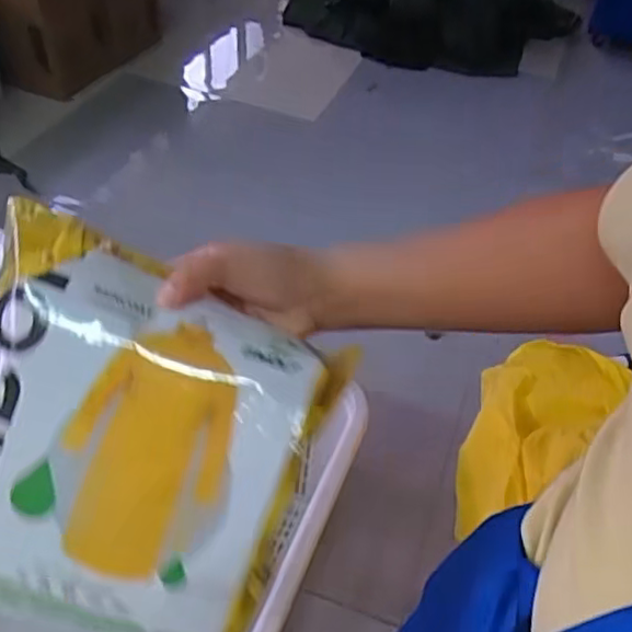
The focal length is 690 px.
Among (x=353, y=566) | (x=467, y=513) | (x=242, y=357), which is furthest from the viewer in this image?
(x=353, y=566)

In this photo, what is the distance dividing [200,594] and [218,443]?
0.097 m

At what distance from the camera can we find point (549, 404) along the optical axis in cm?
122.9

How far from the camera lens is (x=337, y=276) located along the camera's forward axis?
0.454 m

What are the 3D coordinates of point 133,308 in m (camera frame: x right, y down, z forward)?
(-0.113, -0.005, 0.439)

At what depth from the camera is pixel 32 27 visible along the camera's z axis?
2441 millimetres

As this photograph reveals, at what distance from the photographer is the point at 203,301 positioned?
45.5 cm

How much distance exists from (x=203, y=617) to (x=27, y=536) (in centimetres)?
11.9

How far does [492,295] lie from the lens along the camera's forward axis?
0.449m

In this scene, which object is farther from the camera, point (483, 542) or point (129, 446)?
point (483, 542)

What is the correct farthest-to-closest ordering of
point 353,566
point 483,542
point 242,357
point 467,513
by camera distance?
1. point 353,566
2. point 467,513
3. point 483,542
4. point 242,357

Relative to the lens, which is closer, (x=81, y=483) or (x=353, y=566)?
(x=81, y=483)

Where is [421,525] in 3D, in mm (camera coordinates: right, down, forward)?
(240, 473, 1571)

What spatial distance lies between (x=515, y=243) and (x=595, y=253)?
1.99 inches

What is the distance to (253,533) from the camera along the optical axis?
1.451 feet

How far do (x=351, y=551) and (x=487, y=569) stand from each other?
113.7 centimetres

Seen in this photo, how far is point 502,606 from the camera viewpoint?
0.419 metres

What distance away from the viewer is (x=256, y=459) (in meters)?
0.436

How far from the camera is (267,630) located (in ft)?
3.023

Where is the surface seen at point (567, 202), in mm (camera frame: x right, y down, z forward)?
(160, -72, 428)

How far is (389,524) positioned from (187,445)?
119.5cm

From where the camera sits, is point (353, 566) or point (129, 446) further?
point (353, 566)

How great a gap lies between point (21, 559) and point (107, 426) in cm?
10.2
